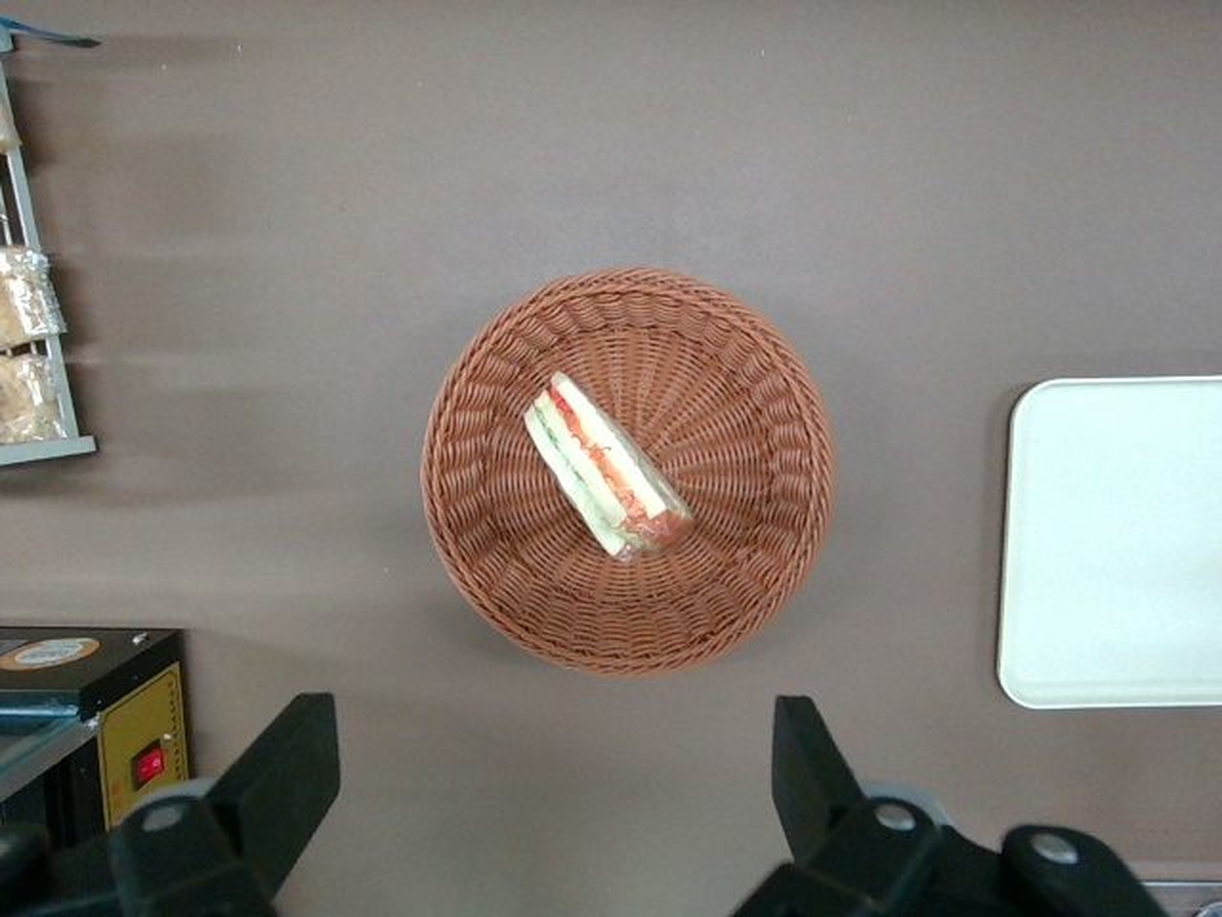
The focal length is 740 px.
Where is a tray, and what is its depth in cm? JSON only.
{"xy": [1114, 507], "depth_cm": 57.9}
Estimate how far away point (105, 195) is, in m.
0.559
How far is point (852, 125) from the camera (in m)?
0.543
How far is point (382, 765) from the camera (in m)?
0.620
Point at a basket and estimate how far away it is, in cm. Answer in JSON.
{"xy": [694, 373], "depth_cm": 55.6}
